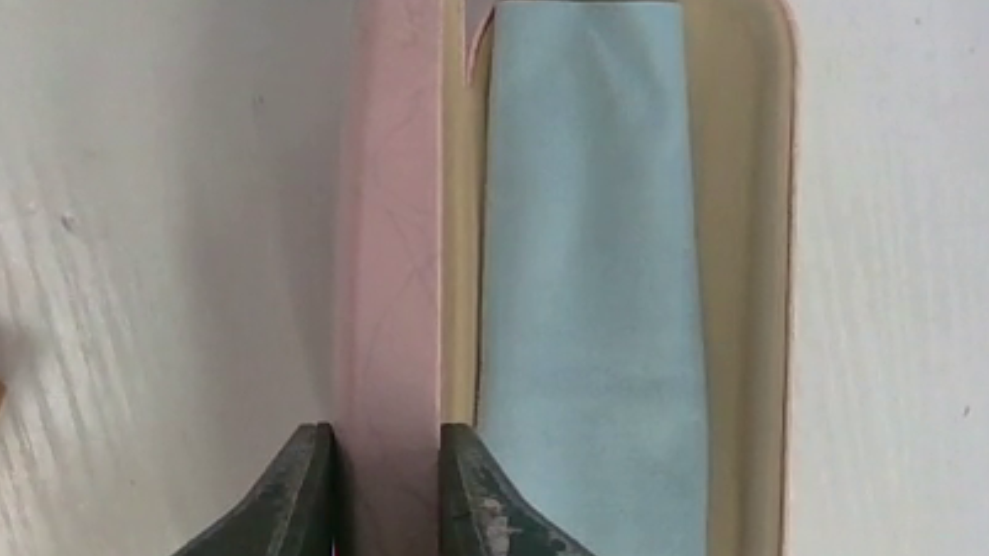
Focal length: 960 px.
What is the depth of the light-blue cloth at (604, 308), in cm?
18.7
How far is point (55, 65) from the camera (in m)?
0.18
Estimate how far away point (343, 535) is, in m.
0.13
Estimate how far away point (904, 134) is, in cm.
21.9
